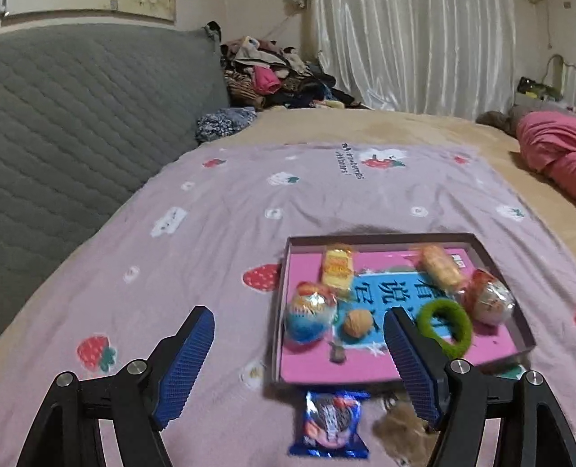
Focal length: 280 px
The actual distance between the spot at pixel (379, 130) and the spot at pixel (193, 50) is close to 100 centimetres.
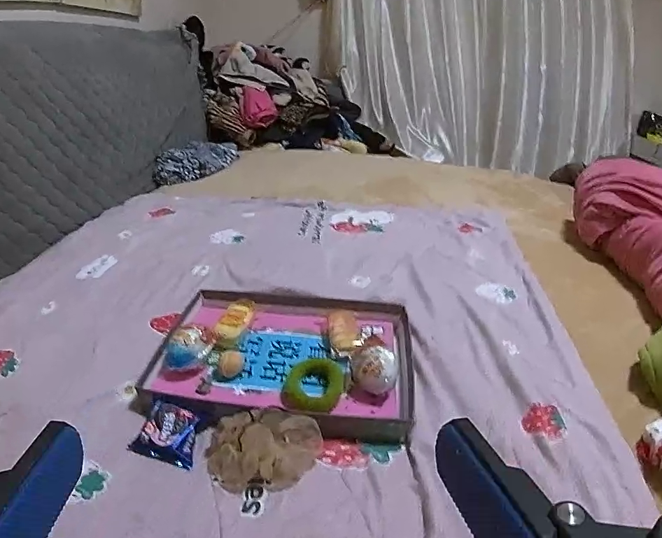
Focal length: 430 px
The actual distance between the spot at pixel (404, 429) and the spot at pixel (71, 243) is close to 76 centimetres.
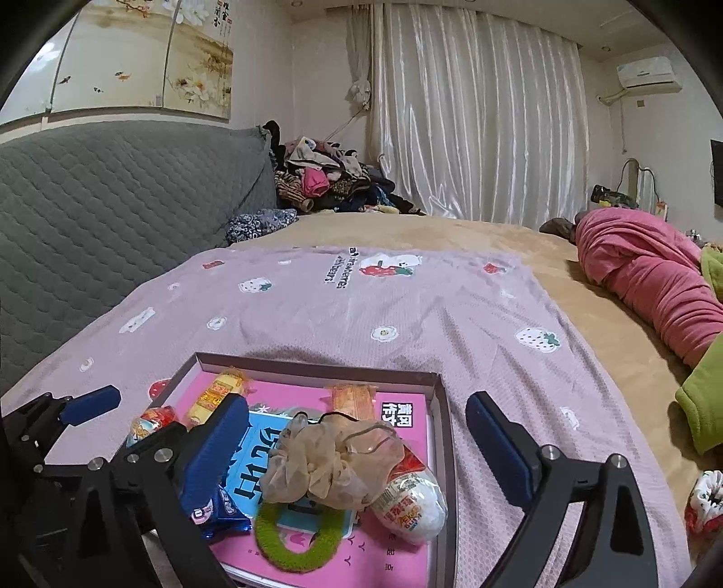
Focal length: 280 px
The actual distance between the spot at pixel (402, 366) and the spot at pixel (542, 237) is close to 121 centimetres.
